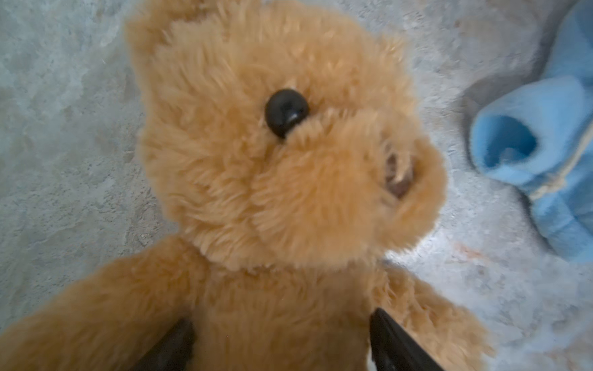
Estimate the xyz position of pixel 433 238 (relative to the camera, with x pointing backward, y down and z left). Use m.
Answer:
(-0.164, 0.035, -0.097)

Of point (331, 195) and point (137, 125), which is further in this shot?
point (137, 125)

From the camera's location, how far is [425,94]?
0.17 meters

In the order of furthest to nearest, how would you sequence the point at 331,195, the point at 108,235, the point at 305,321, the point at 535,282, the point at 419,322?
the point at 535,282 → the point at 108,235 → the point at 419,322 → the point at 305,321 → the point at 331,195

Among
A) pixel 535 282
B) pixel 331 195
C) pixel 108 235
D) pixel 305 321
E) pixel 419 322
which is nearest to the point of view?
pixel 331 195

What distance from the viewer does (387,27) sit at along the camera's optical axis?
0.16 m

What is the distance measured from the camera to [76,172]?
14.7cm

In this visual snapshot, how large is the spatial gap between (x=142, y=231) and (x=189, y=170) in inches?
4.31

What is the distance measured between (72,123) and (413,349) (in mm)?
224

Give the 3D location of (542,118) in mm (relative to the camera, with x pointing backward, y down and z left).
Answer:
(-137, -35, -139)

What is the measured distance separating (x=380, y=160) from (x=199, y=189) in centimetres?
5.8

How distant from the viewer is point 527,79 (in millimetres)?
170

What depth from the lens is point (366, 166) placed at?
6.6 cm

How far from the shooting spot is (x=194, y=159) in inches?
2.90

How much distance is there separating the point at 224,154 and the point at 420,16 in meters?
0.18

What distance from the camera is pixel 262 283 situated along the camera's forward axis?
0.283 feet

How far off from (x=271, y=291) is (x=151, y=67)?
0.09 metres

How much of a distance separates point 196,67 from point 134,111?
0.361ft

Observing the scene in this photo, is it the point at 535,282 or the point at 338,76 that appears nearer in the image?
the point at 338,76

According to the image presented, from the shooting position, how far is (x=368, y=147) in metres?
0.07

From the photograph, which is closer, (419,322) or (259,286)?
(259,286)

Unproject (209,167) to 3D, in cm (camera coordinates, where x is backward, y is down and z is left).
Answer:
(-7.2, -0.5, 2.9)

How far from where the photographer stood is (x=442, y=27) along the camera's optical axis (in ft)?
0.55
